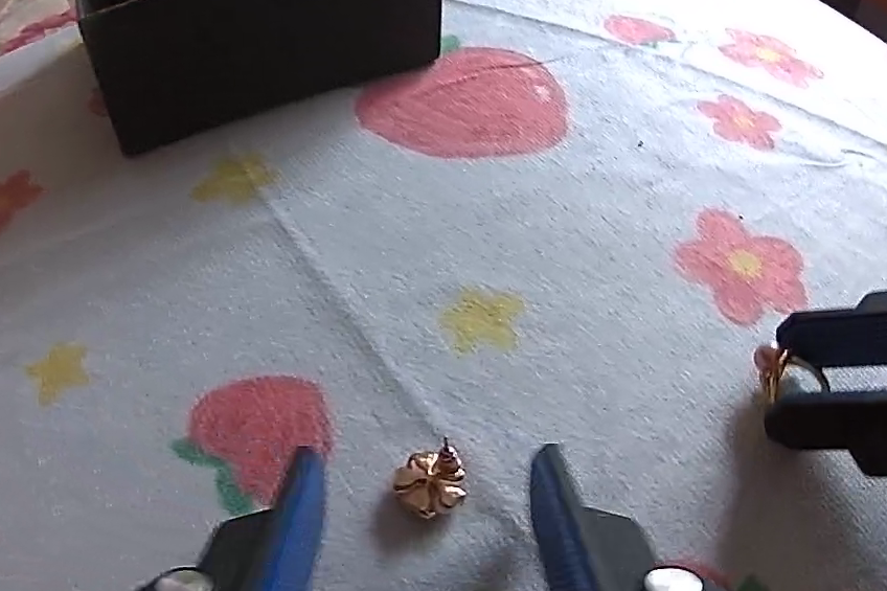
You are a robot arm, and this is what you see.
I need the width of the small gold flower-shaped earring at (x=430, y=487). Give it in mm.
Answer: 15 millimetres
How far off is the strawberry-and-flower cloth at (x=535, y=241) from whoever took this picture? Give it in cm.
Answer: 17.8 centimetres
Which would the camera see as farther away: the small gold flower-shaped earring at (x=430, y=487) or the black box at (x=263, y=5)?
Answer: the black box
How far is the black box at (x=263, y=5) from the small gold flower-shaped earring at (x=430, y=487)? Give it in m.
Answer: 0.155 metres
